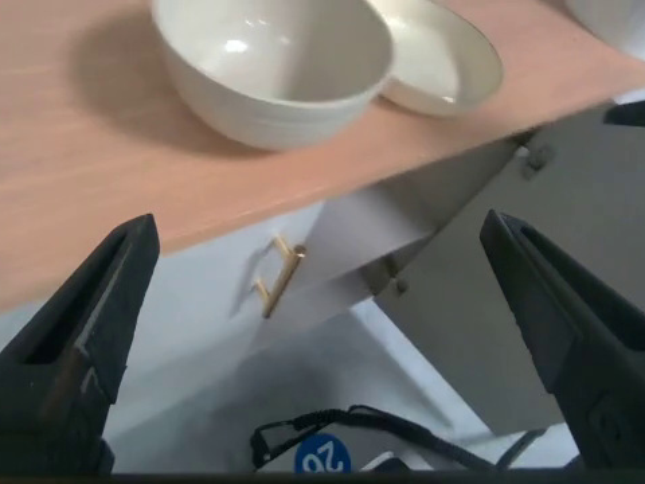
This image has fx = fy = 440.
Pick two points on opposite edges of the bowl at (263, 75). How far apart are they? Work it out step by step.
True size ≈ 12.5 cm
Opposite edges: (171, 75), (389, 75)
Size in pixels = 389 − 171 = 218 px
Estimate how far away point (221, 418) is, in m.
0.884
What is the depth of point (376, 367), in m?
1.028
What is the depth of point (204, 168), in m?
0.251
